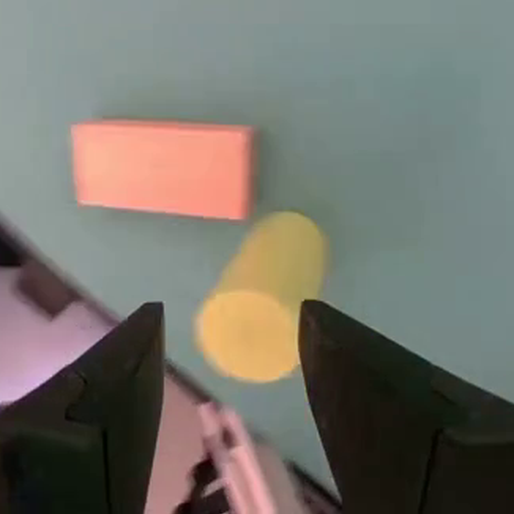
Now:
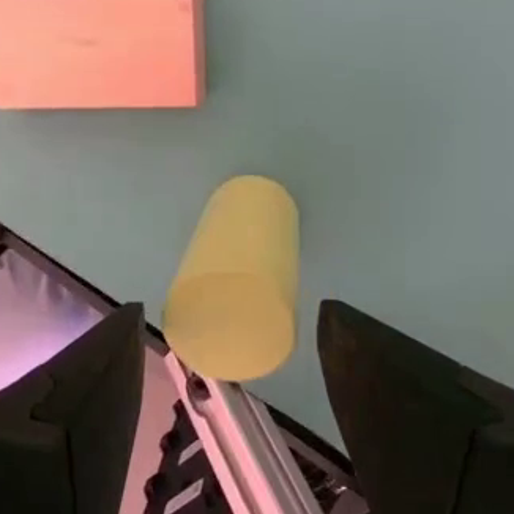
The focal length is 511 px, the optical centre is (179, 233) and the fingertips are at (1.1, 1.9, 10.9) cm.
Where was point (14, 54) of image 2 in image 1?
[103, 168]
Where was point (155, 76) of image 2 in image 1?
[212, 195]
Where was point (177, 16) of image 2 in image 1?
[234, 156]
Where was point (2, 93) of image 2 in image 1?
[89, 194]
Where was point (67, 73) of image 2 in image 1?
[143, 186]
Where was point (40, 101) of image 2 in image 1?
[119, 203]
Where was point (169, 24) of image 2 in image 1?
[227, 160]
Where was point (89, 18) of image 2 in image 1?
[165, 149]
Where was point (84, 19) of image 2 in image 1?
[161, 150]
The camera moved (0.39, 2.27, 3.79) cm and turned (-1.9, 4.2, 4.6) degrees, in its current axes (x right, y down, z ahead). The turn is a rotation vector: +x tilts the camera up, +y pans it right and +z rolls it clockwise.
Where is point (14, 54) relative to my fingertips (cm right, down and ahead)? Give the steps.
Match in image 1: (103, 168)
Lens distortion: small
With the camera's turn undone = (103, 168) rotated by (1.9, -4.2, -4.6) degrees = (58, 158)
Parallax in y = 158 - 54 = 104 px
Pixels from centre = 158 - 233 = -75 px
Depth = (focal length * move down - pixels from centre * move ahead) / parallax = (511 * 2.27 - (-75) * 3.79) / 104 = (1159.97 - (-284.25)) / 104 = 1444.22 / 104 = 13.9 cm
Right of the camera = (x - centre x) * depth / focal length = (14 - 179) * 13.9 / 511 = -4.5 cm
Down from the camera = (y - centre y) * depth / focal length = (54 - 233) * 13.9 / 511 = -4.9 cm
Offset = (right, down, depth) - fingertips = (-4.5, -4.9, 13.9) - (1.1, 1.9, 10.9) = (-5.6, -6.8, 3.0) cm
Would the fingertips close on that exact spot? no
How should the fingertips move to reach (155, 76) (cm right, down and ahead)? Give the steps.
Match in image 1: (212, 195)
Lens distortion: small
With the camera's turn undone = (212, 195) rotated by (1.9, -4.2, -4.6) degrees = (171, 177)
Parallax in y = 177 - 76 = 101 px
Pixels from centre = 177 - 233 = -56 px
Depth = (focal length * move down - pixels from centre * move ahead) / parallax = (511 * 2.27 - (-56) * 3.79) / 101 = (1159.97 - (-212.24)) / 101 = 1372.21 / 101 = 13.6 cm
Right of the camera = (x - centre x) * depth / focal length = (155 - 179) * 13.6 / 511 = -0.6 cm
Down from the camera = (y - centre y) * depth / focal length = (76 - 233) * 13.6 / 511 = -4.2 cm
Offset = (right, down, depth) - fingertips = (-0.6, -4.2, 13.6) - (1.1, 1.9, 10.9) = (-1.7, -6.1, 2.7) cm
Would the fingertips close on that exact spot? no
